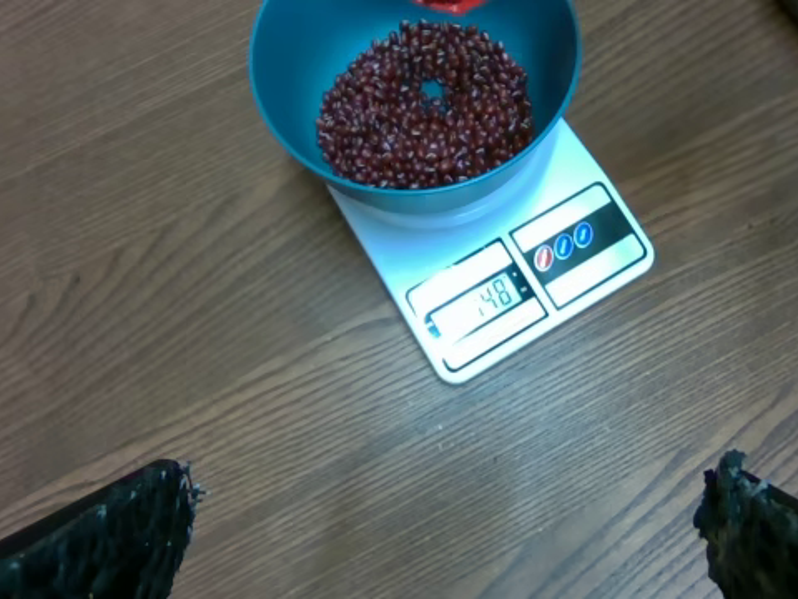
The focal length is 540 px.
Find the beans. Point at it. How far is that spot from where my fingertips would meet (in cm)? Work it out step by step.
Where the fingertips would meet: at (449, 492), depth ≈ 9.5 cm
Beans: at (418, 108), depth ≈ 32.2 cm
Forward = object depth - fingertip depth = 32.2 - 9.5 = 22.7 cm
Right of the fingertips ≈ -2.1 cm
Down from the fingertips ≈ -14.9 cm
Total distance = √(forward² + right² + down²) = √(22.7² + (-2.1)² + (-14.9)²) = 27.2 cm
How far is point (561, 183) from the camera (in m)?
0.335
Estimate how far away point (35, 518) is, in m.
0.313
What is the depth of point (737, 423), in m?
0.316
